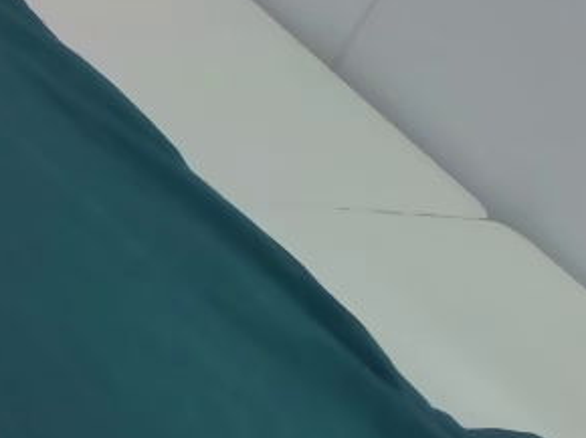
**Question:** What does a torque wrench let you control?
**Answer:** How tightly a fastener is turned

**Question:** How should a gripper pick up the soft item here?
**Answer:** Pinch a fold near its edge and lift gently.

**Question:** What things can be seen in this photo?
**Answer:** Teal fabric, a pale seamed surface, a grey background

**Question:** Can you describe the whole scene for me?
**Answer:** A dark teal piece of fabric covers the lower left of the view, with a slightly wavy edge running diagonally. Beside it is a pale, smooth surface with a thin seam between two rounded corners. A plain grey area with a faint line fills the upper right.

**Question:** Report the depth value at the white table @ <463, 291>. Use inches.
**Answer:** About 28.7 inches

